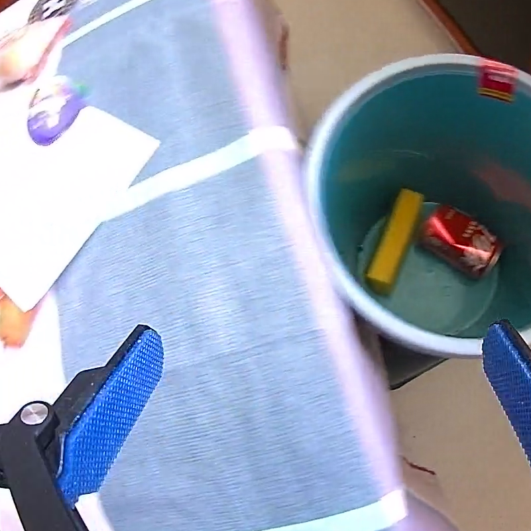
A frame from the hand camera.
Should a person facing the camera turn right to look at the teal bin at <522, 167>?
no
Viewed in portrait after an anticlockwise quarter-turn, does the yellow sponge lie toward the bottom or top?
top
To centre the yellow sponge in a zoomed-in view, which direction should the image itself be dragged, left or right?
left
